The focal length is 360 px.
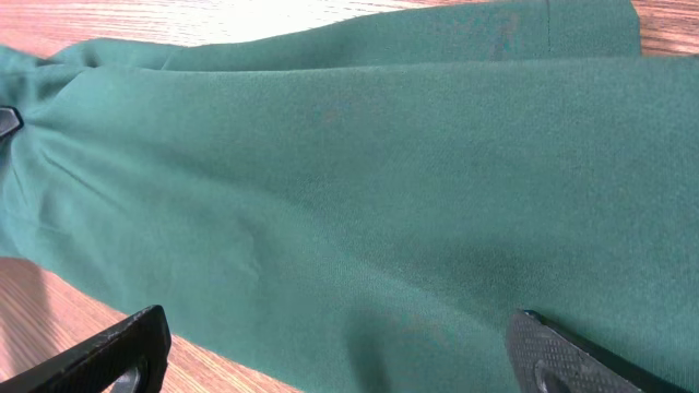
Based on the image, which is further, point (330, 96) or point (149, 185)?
point (149, 185)

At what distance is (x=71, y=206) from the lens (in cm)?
24.7

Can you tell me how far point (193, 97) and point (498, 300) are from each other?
0.177m

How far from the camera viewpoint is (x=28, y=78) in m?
0.267

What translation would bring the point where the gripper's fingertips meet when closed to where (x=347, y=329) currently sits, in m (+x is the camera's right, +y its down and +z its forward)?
(0.001, 0.023, 0.057)

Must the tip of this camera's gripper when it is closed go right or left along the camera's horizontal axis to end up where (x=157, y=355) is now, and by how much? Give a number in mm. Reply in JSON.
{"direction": "left", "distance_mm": 47}

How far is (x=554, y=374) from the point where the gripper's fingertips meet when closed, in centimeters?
5.0

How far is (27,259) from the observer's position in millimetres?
280

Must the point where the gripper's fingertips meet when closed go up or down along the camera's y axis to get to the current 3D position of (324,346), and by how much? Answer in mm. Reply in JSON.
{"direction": "down", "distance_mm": 33}

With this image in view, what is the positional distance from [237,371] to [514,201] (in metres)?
0.173

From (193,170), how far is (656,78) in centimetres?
20.1

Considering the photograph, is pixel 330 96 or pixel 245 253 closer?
pixel 330 96

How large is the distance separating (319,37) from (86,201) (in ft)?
0.642

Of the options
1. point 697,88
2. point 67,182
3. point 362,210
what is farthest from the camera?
point 67,182

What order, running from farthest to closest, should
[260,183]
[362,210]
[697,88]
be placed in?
[260,183], [362,210], [697,88]

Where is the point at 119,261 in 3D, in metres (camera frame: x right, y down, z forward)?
(-0.145, 0.042, 0.224)

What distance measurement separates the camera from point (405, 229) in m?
0.142

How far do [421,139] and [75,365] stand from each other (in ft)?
0.403

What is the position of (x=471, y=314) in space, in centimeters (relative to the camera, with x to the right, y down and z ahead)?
(4.6, 4.4, 12.9)

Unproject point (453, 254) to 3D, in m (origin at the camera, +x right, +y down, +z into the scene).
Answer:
(0.040, 0.022, 0.132)

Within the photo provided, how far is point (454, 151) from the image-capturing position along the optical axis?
5.34 inches

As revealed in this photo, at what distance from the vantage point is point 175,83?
0.654ft

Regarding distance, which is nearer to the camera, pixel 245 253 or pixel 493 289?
pixel 493 289

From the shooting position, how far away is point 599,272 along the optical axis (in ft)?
0.369

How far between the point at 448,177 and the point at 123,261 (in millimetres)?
205

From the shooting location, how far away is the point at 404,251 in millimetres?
142

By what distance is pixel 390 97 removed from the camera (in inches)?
5.83
